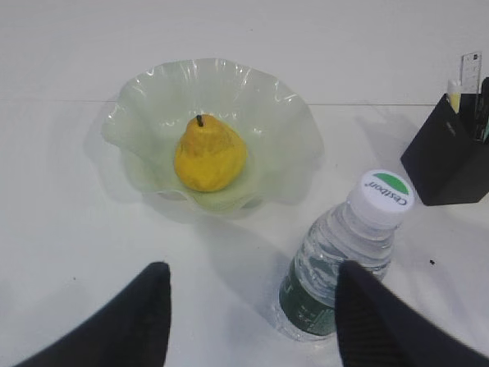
**Which way would a fan aimed from the bottle at pixel x=356, y=230 at the yellow pear push the air, left or right as seen by the camera?
A. left B. right**
A.

**Pulling a string tight with the bottle at pixel x=356, y=230 as the anchor and the yellow pear as the far end, which way does it stretch in the image, right or left?
A. right B. left**
B.

**Assuming x increases rightward, does the pen holder at pixel x=453, y=168 have a larger x-coordinate than the image's centre pixel?
A. yes B. no**
A.

**Of the yellow pear and the bottle at pixel x=356, y=230, is the yellow pear the one that isn't nearer the camera?
A. no B. yes**
B.

**Rebuilding this photo as paper cutout layers, should the yellow pear be placed in front of the bottle at pixel x=356, y=230?
A. yes B. no**
B.

**For the pen holder at pixel x=453, y=168 to come late in a sideways sweep across the picture, which side should the sweep start on, left or right?
A. right B. left**
B.

